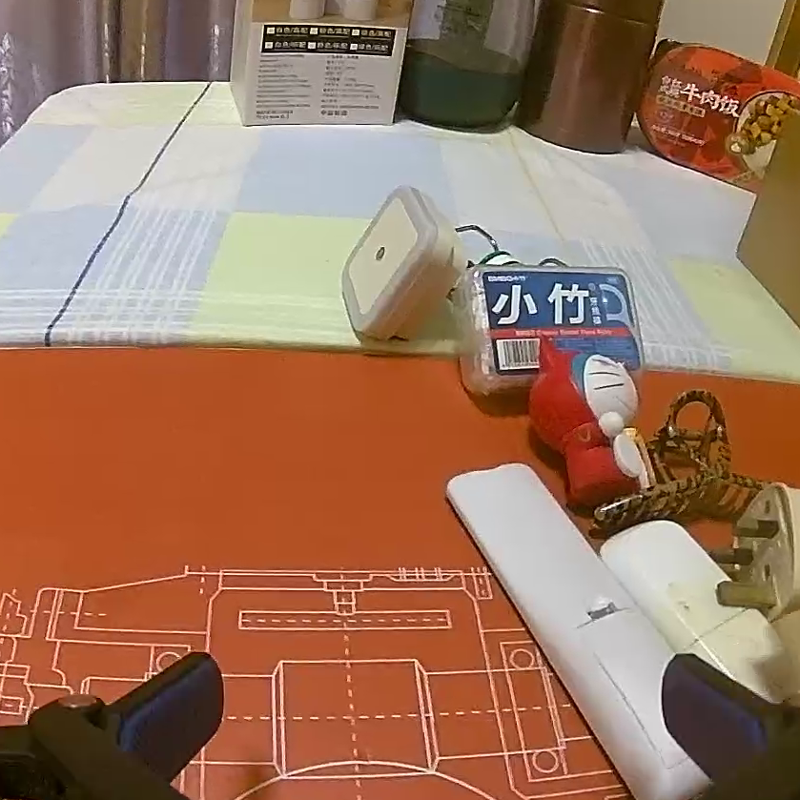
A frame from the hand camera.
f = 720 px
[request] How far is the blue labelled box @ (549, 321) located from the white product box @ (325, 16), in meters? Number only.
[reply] 0.364
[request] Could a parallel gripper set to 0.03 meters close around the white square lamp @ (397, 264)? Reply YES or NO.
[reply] NO
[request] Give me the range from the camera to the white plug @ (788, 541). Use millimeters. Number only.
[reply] 236
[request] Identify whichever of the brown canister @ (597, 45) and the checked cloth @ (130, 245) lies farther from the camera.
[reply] brown canister
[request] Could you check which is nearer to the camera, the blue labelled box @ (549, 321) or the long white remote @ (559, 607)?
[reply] long white remote
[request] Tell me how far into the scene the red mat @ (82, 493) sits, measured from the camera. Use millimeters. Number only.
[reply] 246
